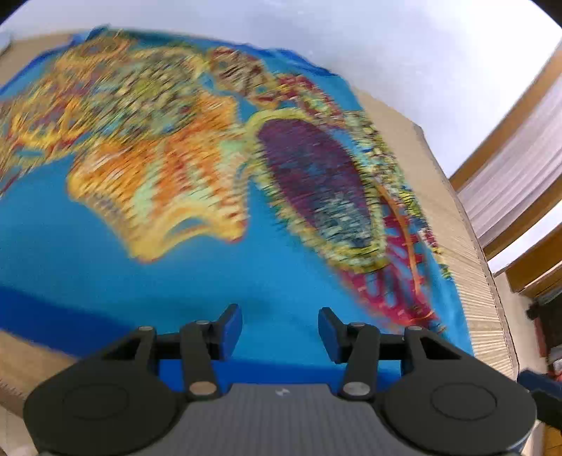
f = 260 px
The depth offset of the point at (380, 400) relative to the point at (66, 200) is -12.5 cm.
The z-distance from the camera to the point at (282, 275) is 22.6 cm.
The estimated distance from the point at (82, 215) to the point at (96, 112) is 17.2 cm.
